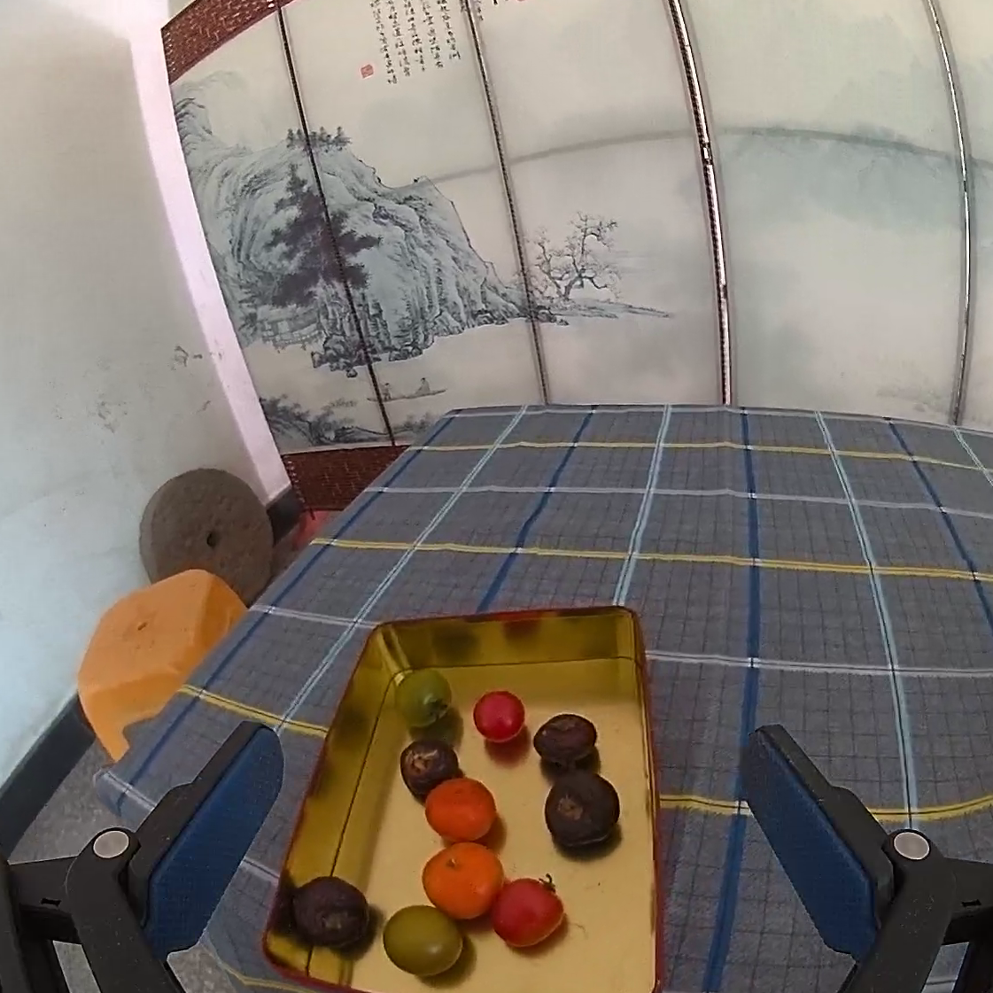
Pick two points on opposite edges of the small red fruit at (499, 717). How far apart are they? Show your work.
Real size ≈ 3.3 cm
Opposite edges: (499, 690), (499, 745)
Size in pixels = 745 − 690 = 55 px
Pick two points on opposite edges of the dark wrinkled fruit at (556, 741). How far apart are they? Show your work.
Real size ≈ 3.5 cm
Opposite edges: (533, 741), (596, 741)
Size in pixels = 596 − 533 = 63 px
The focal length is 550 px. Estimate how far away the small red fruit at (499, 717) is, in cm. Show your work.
Distance from the camera = focal length × real size / size in pixels = 550 × 3.3 / 55 = 33.0 cm
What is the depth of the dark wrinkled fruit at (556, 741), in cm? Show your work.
Distance from the camera = focal length × real size / size in pixels = 550 × 3.5 / 63 = 30.6 cm
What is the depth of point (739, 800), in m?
0.257
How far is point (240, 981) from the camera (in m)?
0.258
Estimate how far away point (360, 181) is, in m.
1.067
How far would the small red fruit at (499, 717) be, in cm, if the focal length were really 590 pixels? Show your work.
Distance from the camera = focal length × real size / size in pixels = 590 × 3.3 / 55 = 35.4 cm
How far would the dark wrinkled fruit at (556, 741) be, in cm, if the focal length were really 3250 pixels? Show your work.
Distance from the camera = focal length × real size / size in pixels = 3250 × 3.5 / 63 = 180.6 cm
